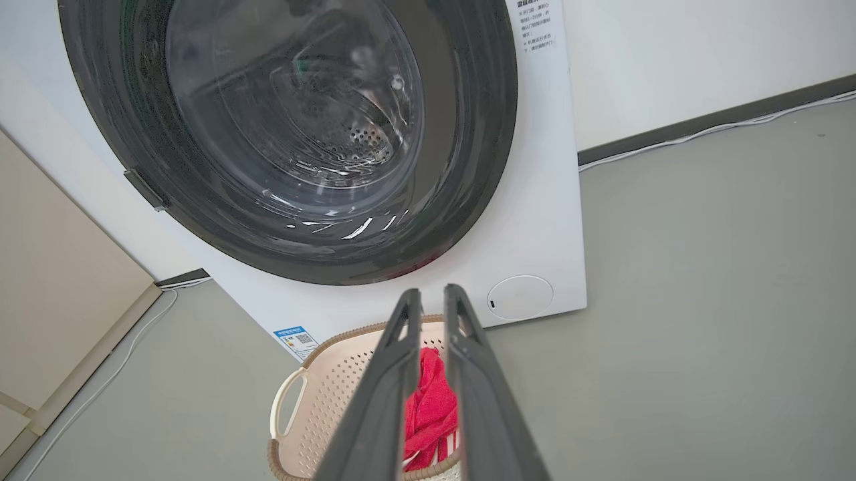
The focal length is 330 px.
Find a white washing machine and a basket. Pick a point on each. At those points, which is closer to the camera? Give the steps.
White washing machine: pixel (340, 131), depth ≈ 42.4 cm
Basket: pixel (337, 361), depth ≈ 54.4 cm
Compare the depths: 42.4 < 54.4
Answer: white washing machine
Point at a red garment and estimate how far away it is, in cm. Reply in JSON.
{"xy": [432, 401], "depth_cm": 45.8}
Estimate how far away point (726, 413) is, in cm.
40.3
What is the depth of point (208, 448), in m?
0.666
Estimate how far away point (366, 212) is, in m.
0.454
